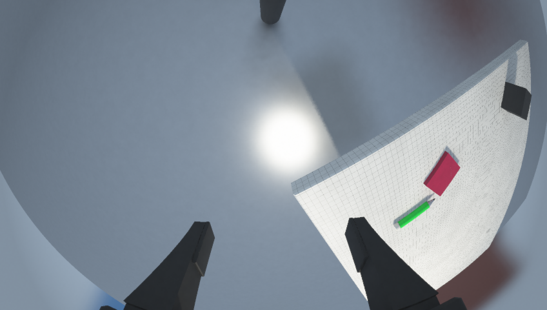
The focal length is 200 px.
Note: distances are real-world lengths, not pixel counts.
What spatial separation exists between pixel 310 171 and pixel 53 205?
109.46 inches

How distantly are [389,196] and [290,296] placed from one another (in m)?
2.179

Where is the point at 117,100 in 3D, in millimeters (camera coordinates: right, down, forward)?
(-897, -312, 867)

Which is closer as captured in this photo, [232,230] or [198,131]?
[198,131]

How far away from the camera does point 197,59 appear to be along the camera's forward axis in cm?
82.6

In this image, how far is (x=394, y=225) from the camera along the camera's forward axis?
0.962 ft

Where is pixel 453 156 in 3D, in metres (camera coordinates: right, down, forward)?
(0.311, 0.003, 0.245)

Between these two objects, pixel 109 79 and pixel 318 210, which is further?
pixel 109 79

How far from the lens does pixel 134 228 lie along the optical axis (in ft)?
4.270

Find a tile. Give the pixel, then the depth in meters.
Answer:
[442, 174], 0.248 meters

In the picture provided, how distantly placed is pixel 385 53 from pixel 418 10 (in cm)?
40.0

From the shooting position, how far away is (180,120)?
0.952 m

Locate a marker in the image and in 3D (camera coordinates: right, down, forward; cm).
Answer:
(413, 215), at (24.6, 10.6, 28.0)

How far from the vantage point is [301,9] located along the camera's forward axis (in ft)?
2.445

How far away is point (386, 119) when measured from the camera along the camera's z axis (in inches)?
39.22

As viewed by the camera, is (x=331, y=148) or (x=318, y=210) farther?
(x=331, y=148)

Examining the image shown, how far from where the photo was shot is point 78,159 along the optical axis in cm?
100.4

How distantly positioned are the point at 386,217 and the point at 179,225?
1.381 metres

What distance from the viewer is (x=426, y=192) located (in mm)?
273
